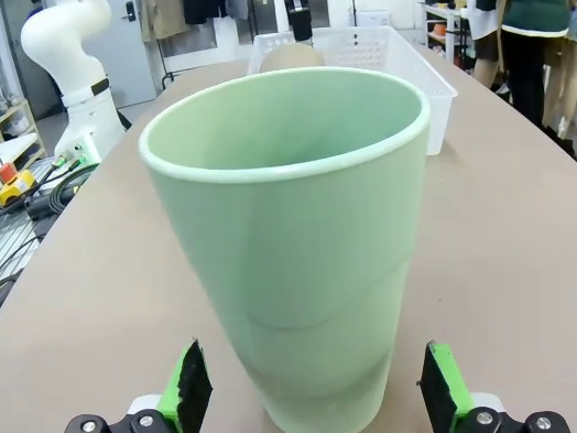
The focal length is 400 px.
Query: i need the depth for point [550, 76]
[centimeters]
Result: About 177.6 cm.
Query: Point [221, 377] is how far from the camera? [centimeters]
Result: About 22.5 cm.
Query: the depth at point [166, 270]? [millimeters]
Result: About 313 mm.
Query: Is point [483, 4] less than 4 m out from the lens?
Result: Yes.
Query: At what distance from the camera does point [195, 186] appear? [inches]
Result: About 3.2 in.
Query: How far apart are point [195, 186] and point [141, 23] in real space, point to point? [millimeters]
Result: About 3931 mm.
